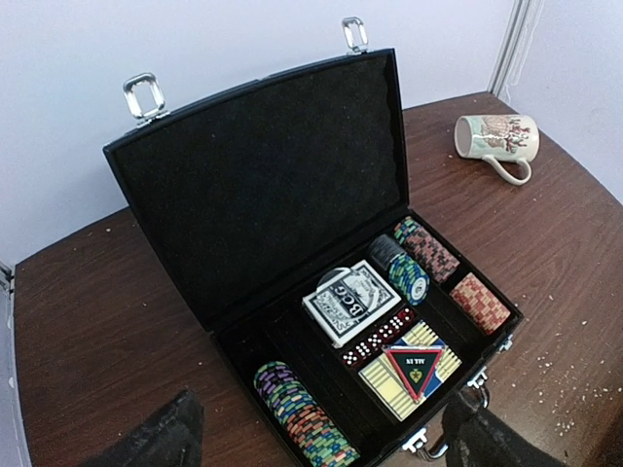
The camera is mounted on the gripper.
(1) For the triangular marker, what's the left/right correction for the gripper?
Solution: Seen from the wrist camera, the triangular marker is offset from the fingertips by 0.092 metres right.
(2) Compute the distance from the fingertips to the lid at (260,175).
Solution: The distance separating the lid at (260,175) from the fingertips is 0.237 metres.
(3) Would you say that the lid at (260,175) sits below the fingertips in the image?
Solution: No.
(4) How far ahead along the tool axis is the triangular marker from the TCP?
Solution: Looking down the gripper's axis, the fingertips are behind the triangular marker by 0.165 metres.
